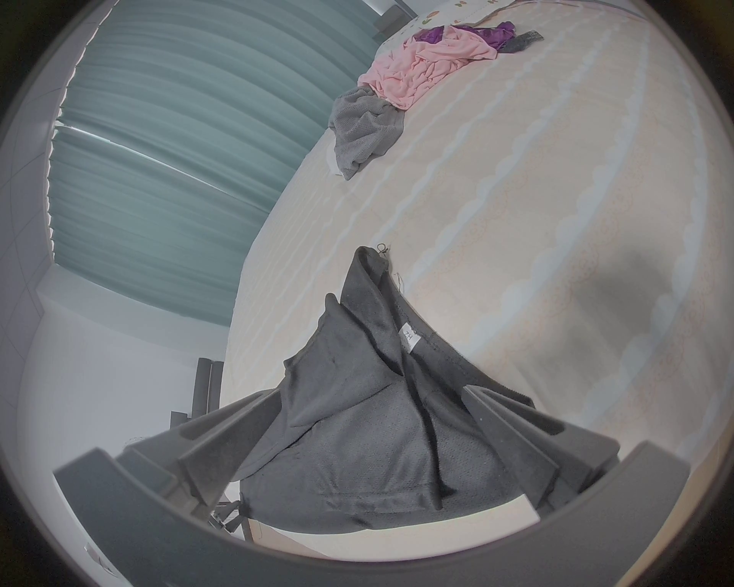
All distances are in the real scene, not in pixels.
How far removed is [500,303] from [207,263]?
2.210m

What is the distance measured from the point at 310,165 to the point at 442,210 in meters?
0.800

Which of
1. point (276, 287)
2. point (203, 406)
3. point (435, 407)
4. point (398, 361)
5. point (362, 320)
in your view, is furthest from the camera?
point (203, 406)

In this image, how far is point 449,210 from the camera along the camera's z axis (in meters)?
0.163

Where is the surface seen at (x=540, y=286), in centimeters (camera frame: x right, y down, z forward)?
(10.2, -0.4, 9.4)

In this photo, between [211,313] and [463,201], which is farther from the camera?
[211,313]

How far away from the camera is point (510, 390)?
8.9 cm

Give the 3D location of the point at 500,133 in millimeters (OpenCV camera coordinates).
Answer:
(131, -157, 137)

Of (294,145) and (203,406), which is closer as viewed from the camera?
(294,145)

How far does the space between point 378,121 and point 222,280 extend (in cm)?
215.1

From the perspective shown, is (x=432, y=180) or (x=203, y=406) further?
(x=203, y=406)

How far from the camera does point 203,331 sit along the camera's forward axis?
193.4 cm

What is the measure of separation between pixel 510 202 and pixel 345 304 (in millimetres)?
172

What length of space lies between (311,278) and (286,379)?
0.163 meters

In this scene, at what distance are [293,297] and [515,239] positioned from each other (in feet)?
1.121

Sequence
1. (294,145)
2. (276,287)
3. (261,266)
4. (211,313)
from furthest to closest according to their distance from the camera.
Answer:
(211,313), (294,145), (261,266), (276,287)

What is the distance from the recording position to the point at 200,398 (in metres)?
1.476

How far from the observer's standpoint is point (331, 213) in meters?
0.352

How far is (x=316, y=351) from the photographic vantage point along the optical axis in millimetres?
223

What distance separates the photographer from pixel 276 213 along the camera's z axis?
904 mm

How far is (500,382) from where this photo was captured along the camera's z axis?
96 millimetres

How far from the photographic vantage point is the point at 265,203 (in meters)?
1.379

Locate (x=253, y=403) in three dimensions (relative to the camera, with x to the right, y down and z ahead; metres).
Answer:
(-0.047, 0.045, 0.068)
